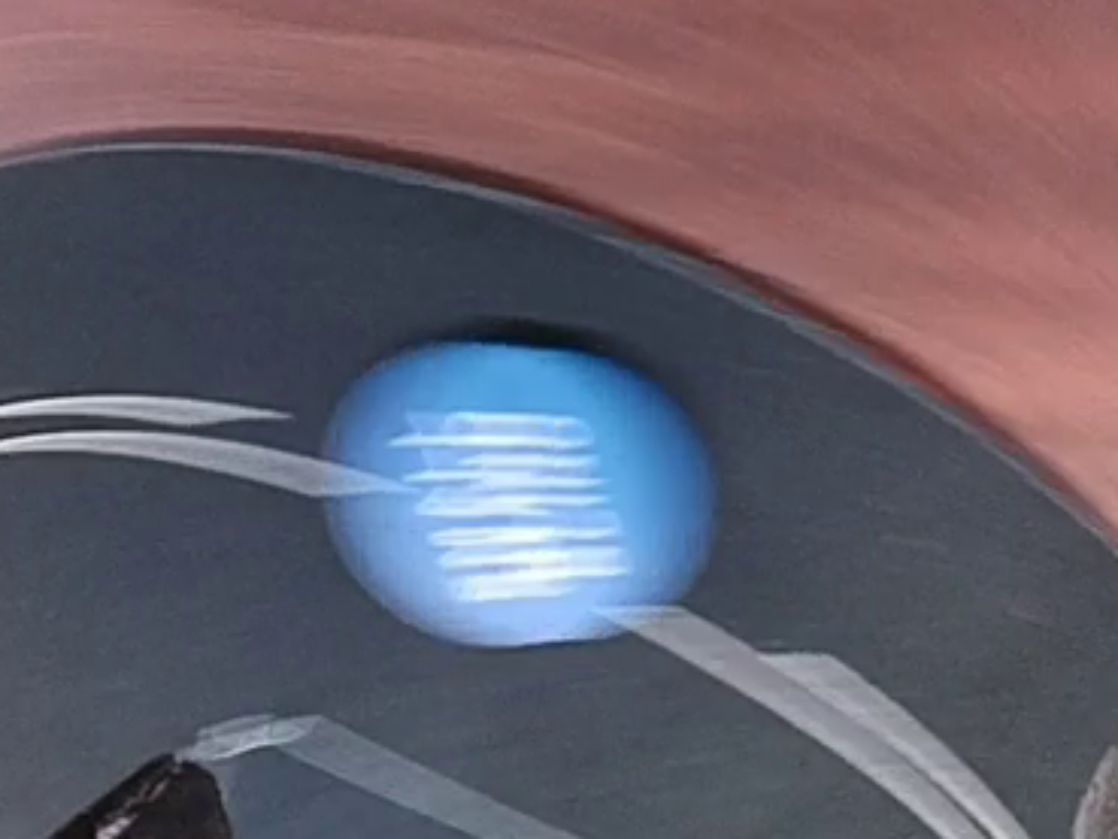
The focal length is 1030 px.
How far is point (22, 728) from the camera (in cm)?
18.4
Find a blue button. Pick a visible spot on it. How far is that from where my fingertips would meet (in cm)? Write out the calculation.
Where the fingertips would meet: pixel (657, 827), depth: about 9.2 cm
Blue button: pixel (555, 504), depth: about 15.2 cm
Ahead = object depth - fingertip depth = 15.2 - 9.2 = 6.0 cm
Right of the fingertips: about -1.4 cm
Down from the fingertips: about -2.0 cm
Total distance = sqrt(ahead^2 + right^2 + down^2) = sqrt(6.0^2 + (-1.4)^2 + (-2.0)^2) = 6.5 cm
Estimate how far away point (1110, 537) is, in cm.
14.2
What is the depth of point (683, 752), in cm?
15.7
